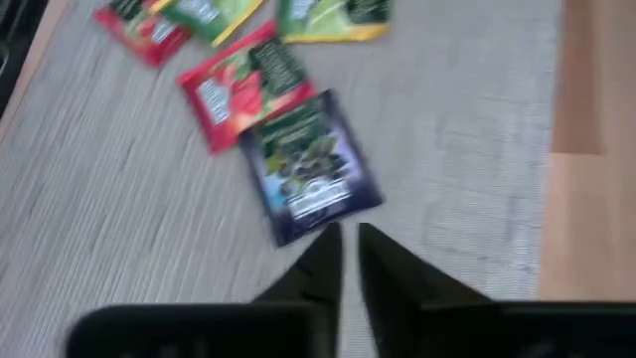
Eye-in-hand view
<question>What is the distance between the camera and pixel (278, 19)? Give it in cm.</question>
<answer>21.8 cm.</answer>
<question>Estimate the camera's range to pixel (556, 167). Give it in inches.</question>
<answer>6.6 in.</answer>
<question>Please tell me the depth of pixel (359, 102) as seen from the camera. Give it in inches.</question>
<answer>7.6 in.</answer>
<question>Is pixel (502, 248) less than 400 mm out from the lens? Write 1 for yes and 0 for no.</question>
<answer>1</answer>
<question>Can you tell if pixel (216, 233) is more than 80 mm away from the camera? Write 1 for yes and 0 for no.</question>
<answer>1</answer>
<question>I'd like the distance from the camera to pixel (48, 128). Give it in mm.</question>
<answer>227 mm.</answer>
